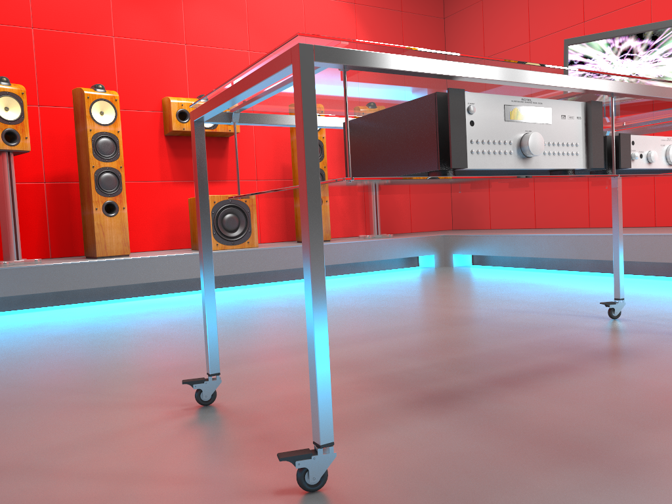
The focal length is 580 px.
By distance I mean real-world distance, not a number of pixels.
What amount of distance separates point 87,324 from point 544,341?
1.94m

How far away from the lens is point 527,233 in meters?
3.81

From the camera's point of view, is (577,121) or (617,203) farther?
(617,203)

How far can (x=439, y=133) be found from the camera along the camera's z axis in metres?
1.06

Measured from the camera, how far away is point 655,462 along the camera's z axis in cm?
93

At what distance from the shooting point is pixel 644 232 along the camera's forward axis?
3261 mm

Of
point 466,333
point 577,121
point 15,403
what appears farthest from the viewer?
point 466,333

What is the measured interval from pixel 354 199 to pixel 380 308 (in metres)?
2.51

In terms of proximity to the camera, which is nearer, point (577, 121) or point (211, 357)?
point (577, 121)

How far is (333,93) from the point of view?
1.25m

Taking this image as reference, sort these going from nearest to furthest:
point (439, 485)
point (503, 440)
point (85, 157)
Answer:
point (439, 485) → point (503, 440) → point (85, 157)

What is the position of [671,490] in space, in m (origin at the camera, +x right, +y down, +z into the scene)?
(0.48, 0.34, 0.84)

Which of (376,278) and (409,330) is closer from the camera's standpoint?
(409,330)

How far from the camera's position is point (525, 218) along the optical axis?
15.9 ft

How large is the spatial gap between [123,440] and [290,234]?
11.9ft

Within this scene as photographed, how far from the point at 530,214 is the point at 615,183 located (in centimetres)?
326

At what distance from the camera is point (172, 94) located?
423 centimetres

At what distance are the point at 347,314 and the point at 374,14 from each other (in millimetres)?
3490

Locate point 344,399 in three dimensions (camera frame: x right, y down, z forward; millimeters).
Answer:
(19, 340, 1343)

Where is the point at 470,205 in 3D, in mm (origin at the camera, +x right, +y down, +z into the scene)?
(1246, -427, 5376)

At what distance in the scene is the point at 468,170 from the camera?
1.13 metres

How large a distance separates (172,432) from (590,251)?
114 inches

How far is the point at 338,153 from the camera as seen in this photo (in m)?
4.95
